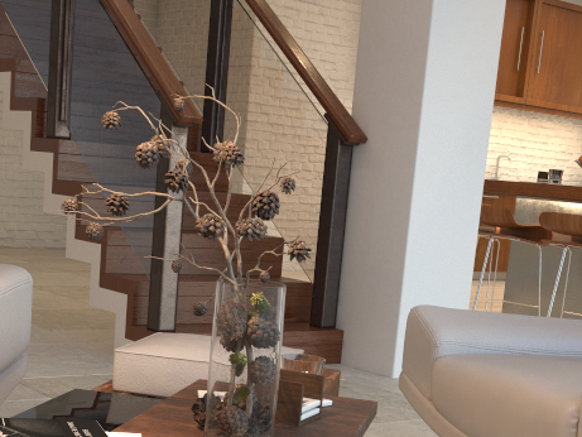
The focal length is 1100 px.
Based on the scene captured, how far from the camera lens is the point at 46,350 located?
4.80 meters

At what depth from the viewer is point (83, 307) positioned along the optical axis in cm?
632

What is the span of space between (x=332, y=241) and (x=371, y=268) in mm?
232

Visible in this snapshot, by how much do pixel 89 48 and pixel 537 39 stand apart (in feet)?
22.5

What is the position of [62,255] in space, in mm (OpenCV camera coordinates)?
(-1978, 324, 9550)

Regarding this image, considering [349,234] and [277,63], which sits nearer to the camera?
[349,234]

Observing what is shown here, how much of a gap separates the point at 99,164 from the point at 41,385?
1.32 m

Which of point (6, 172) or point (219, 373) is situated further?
point (6, 172)

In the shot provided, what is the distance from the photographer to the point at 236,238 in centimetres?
180

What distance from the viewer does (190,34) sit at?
6115 mm

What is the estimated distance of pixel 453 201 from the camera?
16.4 ft

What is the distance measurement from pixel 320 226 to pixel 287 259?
190 inches

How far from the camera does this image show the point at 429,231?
194 inches

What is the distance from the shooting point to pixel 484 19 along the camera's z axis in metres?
5.01

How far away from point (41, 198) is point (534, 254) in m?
4.96

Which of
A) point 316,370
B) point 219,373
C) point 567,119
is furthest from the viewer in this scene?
point 567,119

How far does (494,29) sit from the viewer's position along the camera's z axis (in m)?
5.05

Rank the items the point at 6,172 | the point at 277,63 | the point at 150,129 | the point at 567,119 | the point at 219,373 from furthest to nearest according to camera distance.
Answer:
the point at 567,119
the point at 6,172
the point at 277,63
the point at 150,129
the point at 219,373

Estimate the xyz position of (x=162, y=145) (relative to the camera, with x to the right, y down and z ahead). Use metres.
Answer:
(-0.23, -0.12, 1.98)

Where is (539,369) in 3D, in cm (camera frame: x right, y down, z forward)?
(60, 37, 266)

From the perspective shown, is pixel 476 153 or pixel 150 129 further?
pixel 476 153

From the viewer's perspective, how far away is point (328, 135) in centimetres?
513

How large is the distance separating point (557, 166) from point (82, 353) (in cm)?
839
